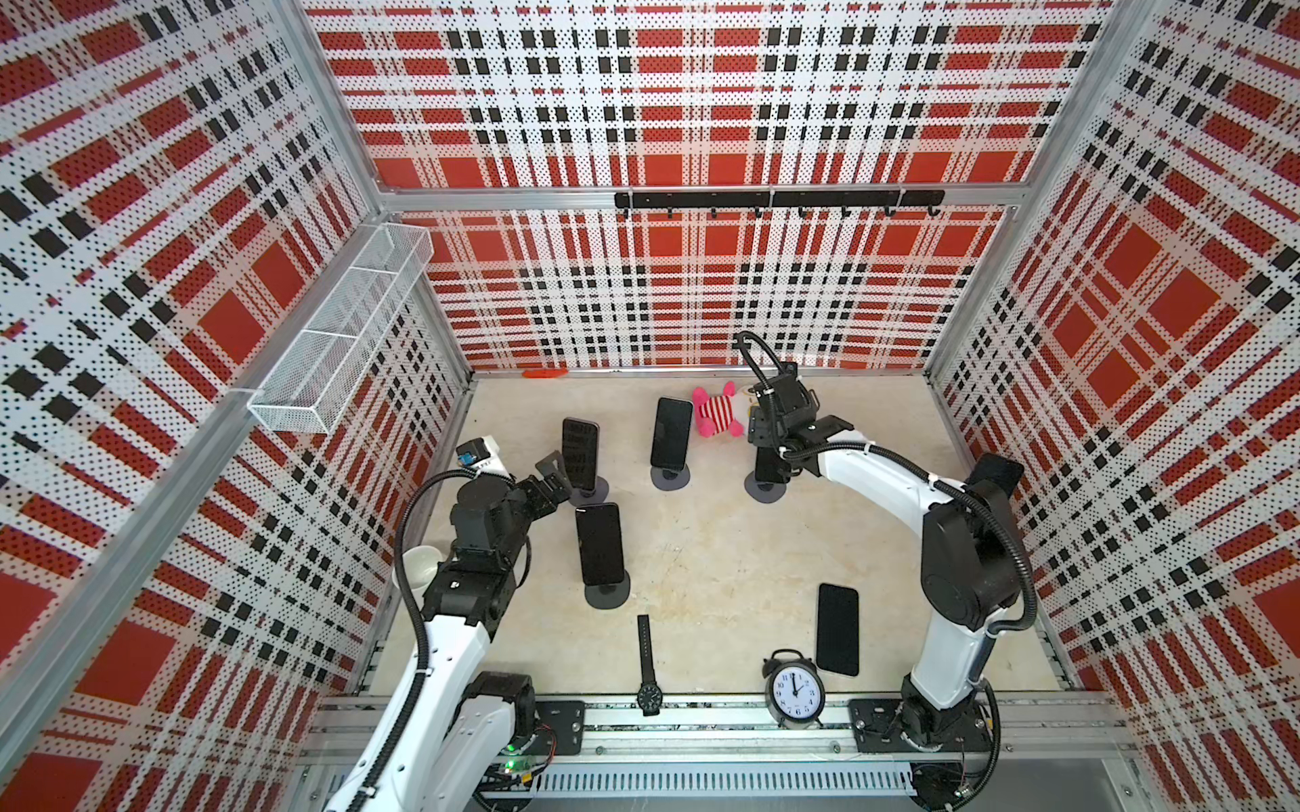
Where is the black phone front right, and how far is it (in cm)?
(837, 650), 81.7 cm
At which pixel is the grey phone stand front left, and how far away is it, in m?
(598, 595), 0.883 m
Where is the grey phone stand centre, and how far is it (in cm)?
(766, 492), 101.8 cm
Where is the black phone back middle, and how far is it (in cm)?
(669, 446), 96.4 cm
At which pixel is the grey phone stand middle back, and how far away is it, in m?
(663, 478), 1.038 m
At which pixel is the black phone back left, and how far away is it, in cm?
(581, 438), 92.4 cm
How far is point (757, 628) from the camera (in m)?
0.855
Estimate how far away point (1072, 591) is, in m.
0.852
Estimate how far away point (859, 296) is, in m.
1.129
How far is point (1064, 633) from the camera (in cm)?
87.0
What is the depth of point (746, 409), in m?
1.063
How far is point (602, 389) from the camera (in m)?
1.205
